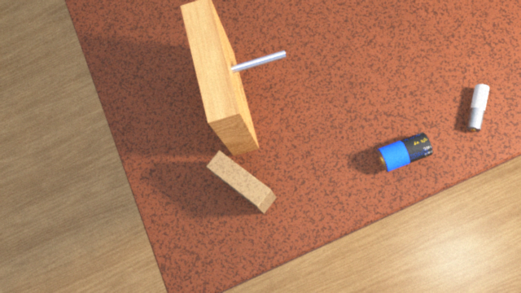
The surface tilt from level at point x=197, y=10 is 0 degrees.
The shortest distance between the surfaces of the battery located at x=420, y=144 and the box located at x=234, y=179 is 11.8 cm.
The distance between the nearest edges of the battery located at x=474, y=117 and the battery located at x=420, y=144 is 4.6 cm.
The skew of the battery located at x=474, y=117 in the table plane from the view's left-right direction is 73 degrees.
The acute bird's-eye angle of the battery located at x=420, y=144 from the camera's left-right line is 20 degrees.
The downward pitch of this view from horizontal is 72 degrees.
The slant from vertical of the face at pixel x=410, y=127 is 90 degrees.
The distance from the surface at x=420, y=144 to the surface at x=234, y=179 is 19.4 cm.
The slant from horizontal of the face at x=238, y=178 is 0 degrees.
